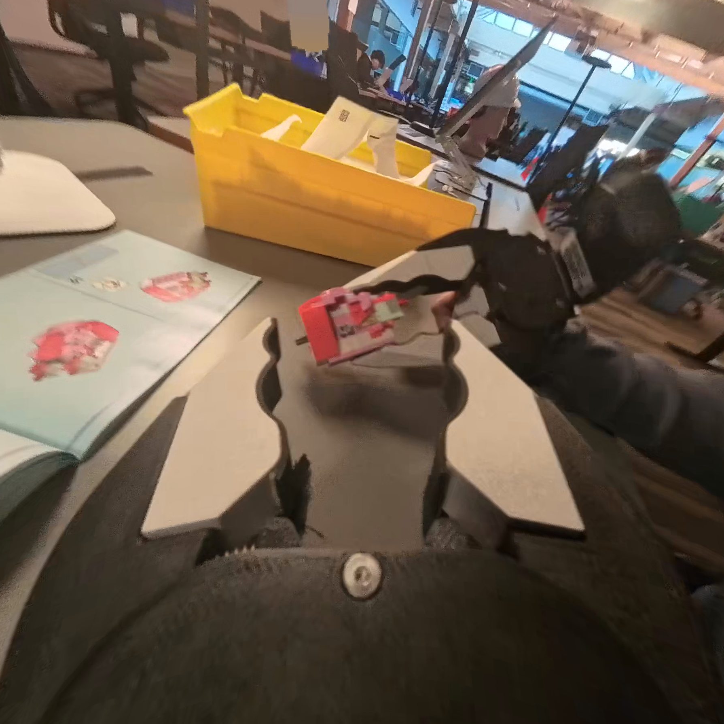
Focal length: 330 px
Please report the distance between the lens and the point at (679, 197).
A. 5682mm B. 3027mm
B.
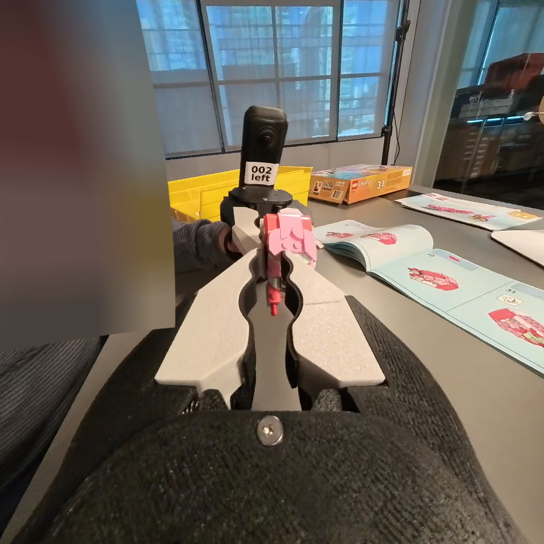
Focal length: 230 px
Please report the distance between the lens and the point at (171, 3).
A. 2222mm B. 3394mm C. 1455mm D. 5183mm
A.
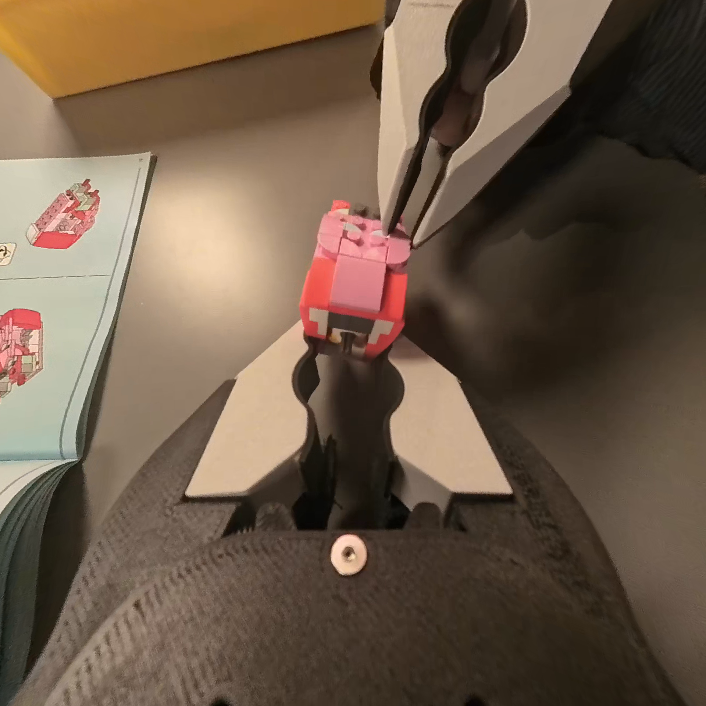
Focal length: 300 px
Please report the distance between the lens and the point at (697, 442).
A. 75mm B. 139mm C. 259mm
B.
